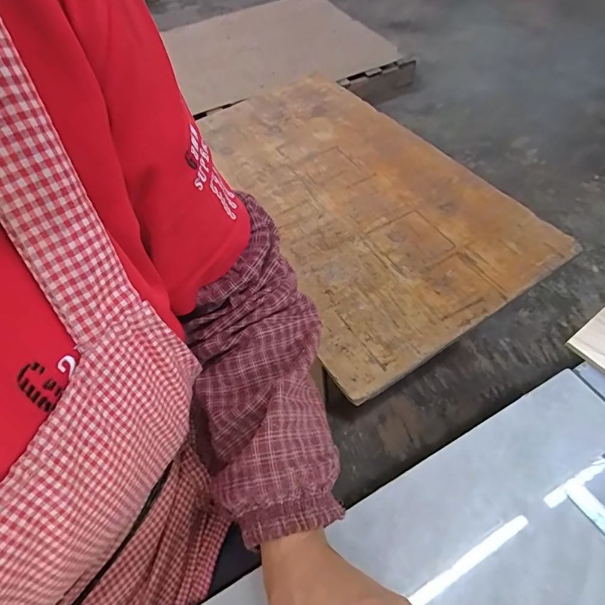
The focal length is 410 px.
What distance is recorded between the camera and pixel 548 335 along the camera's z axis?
1.111 metres

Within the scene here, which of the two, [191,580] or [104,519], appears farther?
[191,580]

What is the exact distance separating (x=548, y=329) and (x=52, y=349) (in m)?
1.249

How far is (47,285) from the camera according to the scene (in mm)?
154

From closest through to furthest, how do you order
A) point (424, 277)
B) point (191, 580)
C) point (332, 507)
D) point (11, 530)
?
point (11, 530) < point (332, 507) < point (191, 580) < point (424, 277)

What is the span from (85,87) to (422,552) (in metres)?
0.317

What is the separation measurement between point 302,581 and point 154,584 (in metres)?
0.145

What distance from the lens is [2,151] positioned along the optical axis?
13.7cm

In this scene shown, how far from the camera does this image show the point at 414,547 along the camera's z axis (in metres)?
0.270

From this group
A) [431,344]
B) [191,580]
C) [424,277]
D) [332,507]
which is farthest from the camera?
[424,277]

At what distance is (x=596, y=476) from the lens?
11.18 inches

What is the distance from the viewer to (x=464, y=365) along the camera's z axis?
1.094 m

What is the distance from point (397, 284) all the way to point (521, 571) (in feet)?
1.609

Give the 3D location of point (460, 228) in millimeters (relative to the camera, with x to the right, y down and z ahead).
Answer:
(296, -138, 758)

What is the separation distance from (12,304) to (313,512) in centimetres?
19.2

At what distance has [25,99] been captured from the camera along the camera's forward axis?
139 mm

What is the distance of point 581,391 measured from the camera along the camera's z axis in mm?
322

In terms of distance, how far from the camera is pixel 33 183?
14.4 centimetres

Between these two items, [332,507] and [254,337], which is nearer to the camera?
[332,507]

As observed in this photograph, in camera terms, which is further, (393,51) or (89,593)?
(393,51)

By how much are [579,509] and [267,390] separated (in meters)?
0.227

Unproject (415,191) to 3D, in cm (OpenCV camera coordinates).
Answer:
(23.6, -23.2, 84.8)

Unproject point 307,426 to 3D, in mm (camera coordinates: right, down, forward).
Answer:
(3, 80, 264)
